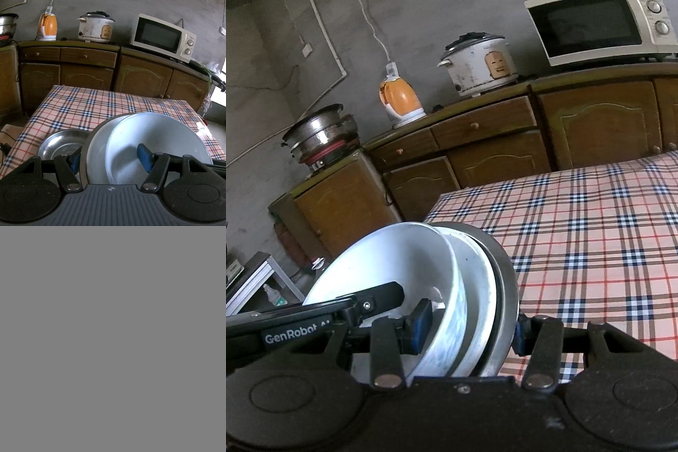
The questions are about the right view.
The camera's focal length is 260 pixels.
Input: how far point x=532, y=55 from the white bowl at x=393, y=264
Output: 121.9cm.
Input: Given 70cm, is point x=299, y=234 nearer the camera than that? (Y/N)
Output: N.
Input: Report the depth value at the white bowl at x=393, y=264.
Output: 17.1cm.
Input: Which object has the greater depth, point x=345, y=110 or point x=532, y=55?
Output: Point x=345, y=110.
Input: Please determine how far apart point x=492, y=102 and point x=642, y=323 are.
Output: 74.1cm.
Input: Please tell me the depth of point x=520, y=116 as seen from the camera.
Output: 73.8cm.
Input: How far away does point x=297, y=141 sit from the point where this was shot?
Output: 104.3cm.
